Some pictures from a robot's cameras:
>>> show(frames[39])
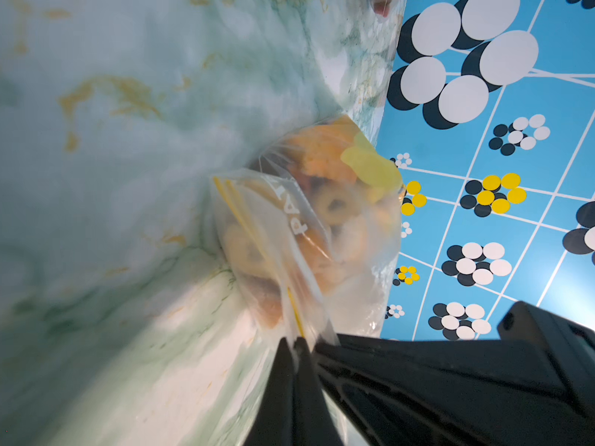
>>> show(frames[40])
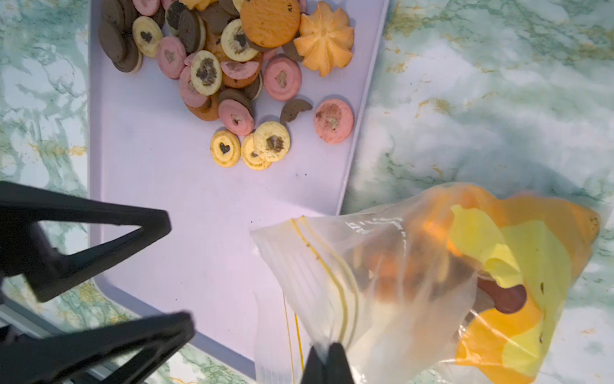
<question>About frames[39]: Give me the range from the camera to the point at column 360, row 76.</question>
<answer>about 26.3 centimetres</answer>
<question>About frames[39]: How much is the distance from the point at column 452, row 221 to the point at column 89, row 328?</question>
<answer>about 61.8 centimetres</answer>
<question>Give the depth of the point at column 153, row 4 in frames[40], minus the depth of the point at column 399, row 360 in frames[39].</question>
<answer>16.0 centimetres</answer>
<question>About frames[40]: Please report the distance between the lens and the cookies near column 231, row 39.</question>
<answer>about 22.7 centimetres</answer>
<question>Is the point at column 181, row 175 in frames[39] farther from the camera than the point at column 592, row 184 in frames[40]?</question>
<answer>nope</answer>
